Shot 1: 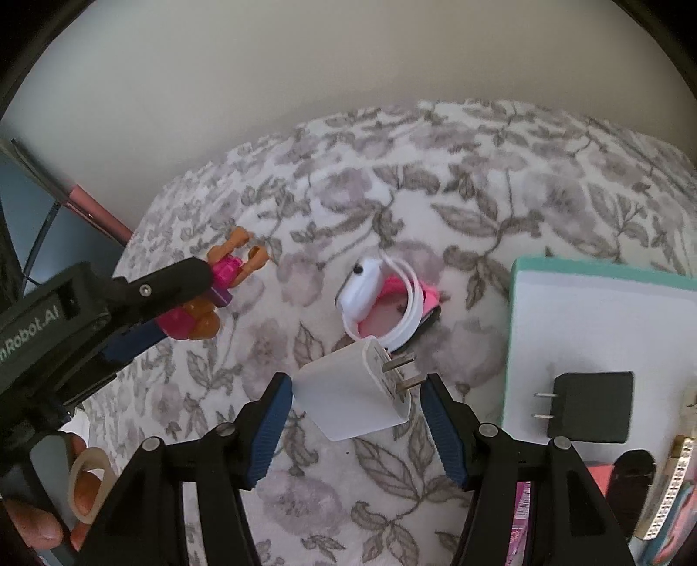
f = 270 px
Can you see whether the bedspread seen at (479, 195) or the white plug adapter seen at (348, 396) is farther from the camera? bedspread
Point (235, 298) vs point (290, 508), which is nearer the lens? point (290, 508)
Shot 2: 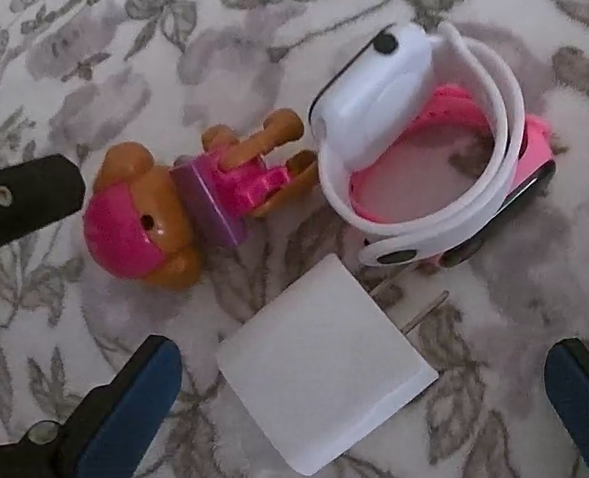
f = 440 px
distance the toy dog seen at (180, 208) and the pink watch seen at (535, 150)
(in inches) 4.1
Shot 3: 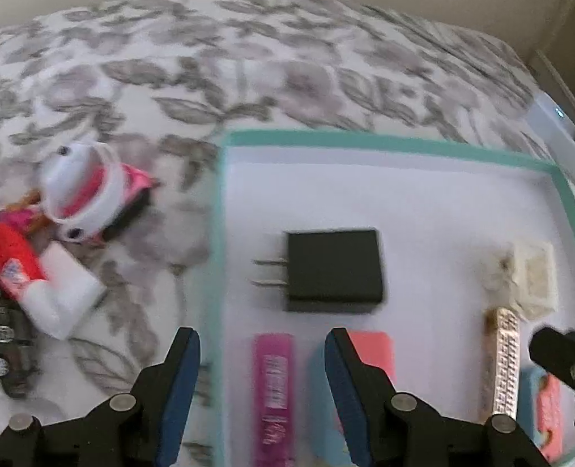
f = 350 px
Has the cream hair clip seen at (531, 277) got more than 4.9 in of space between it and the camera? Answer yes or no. Yes
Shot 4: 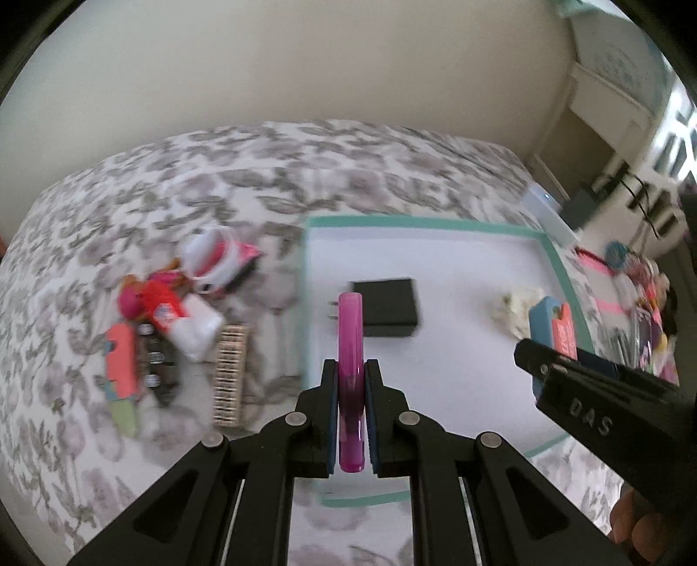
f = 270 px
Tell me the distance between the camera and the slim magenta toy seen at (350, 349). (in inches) 4.4
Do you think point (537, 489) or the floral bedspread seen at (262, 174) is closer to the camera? point (537, 489)
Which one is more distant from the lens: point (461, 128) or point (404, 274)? point (461, 128)
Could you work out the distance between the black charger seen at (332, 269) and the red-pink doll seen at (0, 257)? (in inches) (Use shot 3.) 7.0
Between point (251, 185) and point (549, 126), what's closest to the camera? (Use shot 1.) point (549, 126)
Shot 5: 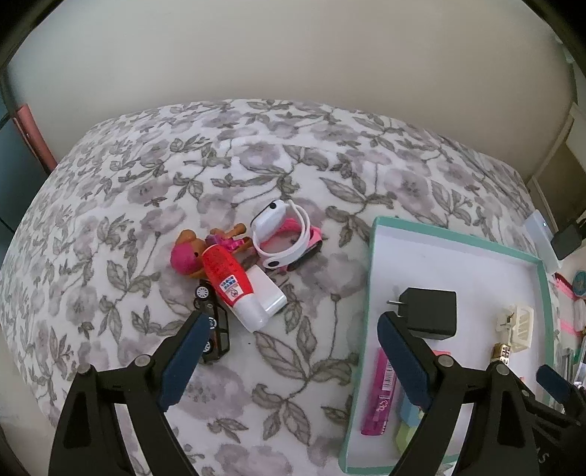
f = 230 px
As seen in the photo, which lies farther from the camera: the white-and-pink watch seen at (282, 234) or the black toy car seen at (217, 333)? white-and-pink watch
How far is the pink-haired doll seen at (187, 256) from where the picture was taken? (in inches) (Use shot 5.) 7.5
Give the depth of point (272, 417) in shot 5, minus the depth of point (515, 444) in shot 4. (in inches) -1.2
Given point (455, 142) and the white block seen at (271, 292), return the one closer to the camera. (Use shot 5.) white block seen at (271, 292)
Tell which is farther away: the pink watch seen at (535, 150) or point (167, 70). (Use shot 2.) point (167, 70)
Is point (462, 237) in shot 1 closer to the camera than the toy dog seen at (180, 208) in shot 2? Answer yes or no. No
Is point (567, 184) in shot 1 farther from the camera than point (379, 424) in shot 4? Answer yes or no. Yes
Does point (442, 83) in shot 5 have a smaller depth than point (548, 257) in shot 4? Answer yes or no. No
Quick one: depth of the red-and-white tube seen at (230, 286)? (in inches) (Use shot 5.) 6.3
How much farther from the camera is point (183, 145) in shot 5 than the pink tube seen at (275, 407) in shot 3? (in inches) 7.2
